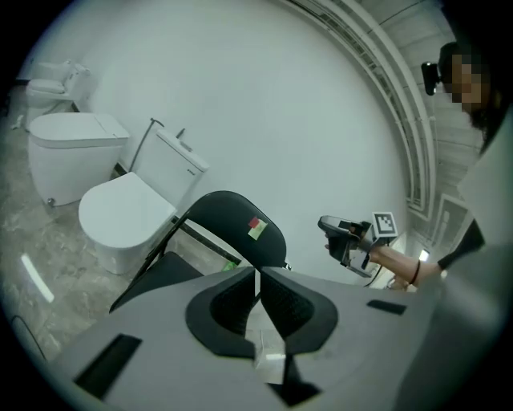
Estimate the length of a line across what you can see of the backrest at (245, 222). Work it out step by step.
Physical span ≈ 18.4 cm
Endpoints: (230, 245), (256, 208)
Apparent span = √((256 − 230)² + (245 − 208)²) = 45 px
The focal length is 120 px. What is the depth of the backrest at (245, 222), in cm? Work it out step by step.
Distance from the camera = focal length × physical span ÷ apparent span = 120 × 18.4 ÷ 45 = 49.1 cm
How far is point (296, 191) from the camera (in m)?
1.074
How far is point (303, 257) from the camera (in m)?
1.366
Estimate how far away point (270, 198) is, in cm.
107.4
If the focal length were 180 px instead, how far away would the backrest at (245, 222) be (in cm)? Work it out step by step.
Distance from the camera = focal length × physical span ÷ apparent span = 180 × 18.4 ÷ 45 = 73.6 cm
